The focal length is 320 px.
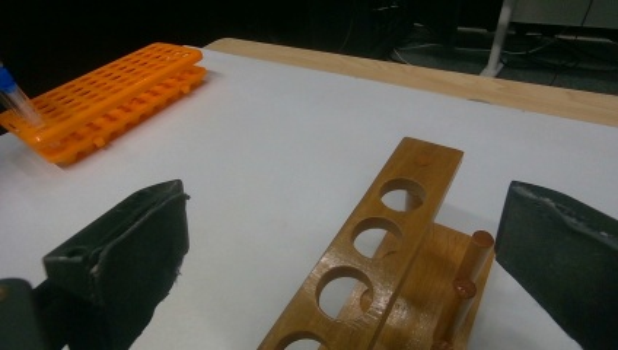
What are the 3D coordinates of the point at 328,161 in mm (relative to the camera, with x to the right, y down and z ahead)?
(20, -13, 314)

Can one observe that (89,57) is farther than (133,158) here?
Yes

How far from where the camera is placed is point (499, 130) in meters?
0.31

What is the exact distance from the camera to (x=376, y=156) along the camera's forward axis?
12.13 inches

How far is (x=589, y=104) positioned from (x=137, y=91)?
53.2 centimetres

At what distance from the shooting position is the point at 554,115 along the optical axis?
342mm

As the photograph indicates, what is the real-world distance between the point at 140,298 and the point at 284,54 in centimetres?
55.9

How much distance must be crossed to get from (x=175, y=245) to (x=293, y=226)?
0.19 meters

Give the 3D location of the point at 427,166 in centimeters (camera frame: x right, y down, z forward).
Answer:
(6.4, -0.4, 16.9)

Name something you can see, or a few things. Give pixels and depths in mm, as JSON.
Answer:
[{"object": "wooden rack", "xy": [379, 248], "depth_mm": 222}, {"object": "capped tube", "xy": [16, 95], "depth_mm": 322}, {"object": "peg", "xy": [471, 263], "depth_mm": 156}, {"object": "orange rack", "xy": [110, 95], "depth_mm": 394}]

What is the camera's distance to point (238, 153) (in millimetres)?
345

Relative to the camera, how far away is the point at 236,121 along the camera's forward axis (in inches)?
15.49

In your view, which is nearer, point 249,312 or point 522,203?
point 522,203

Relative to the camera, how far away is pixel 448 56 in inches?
68.69

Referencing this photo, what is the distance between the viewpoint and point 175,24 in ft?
3.89

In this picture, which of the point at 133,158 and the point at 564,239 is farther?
the point at 133,158

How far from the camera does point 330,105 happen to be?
388mm

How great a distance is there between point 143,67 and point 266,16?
1.28 m
